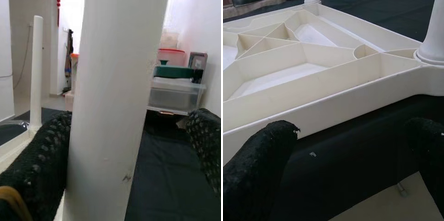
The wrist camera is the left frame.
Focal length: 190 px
**Tell me the distance from the viewpoint to the leg @ (112, 106). Report lengths in centimetres.**
6.7 centimeters

**How far is the point at (204, 160) from where the picture was taken in centimetres?**
8.0 centimeters

**How far off is the leg @ (112, 106) from the point at (84, 104) in centimetres?**
1.0 centimeters

